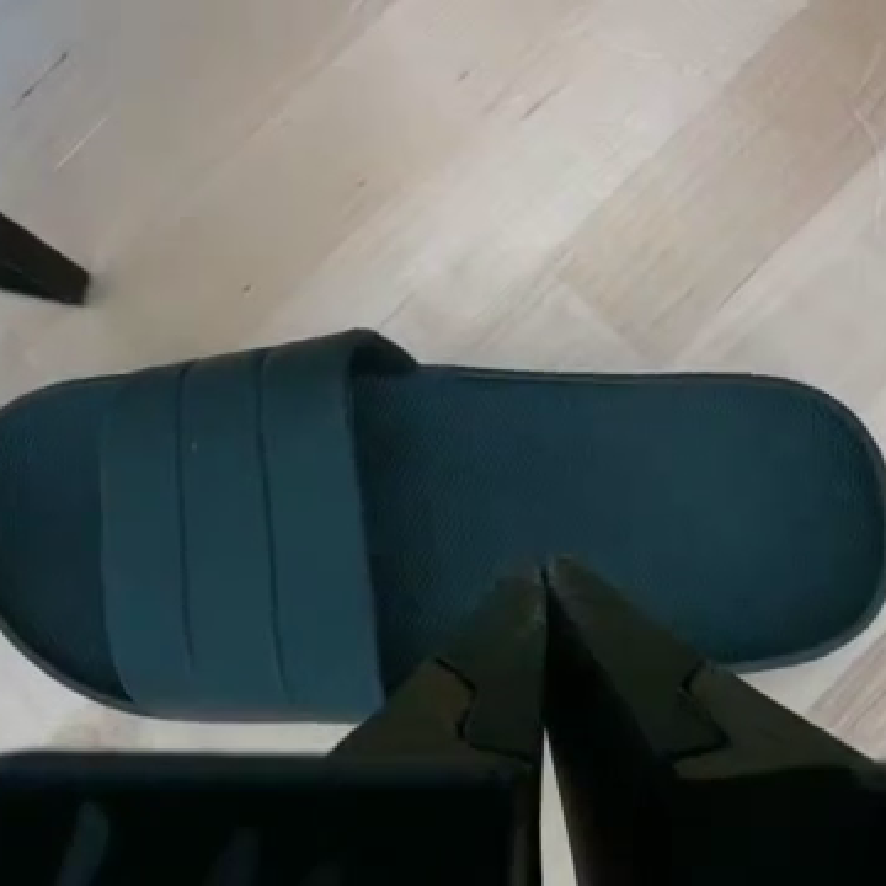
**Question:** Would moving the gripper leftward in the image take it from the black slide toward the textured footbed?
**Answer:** No.

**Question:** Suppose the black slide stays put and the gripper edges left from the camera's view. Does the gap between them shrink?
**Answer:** Yes.

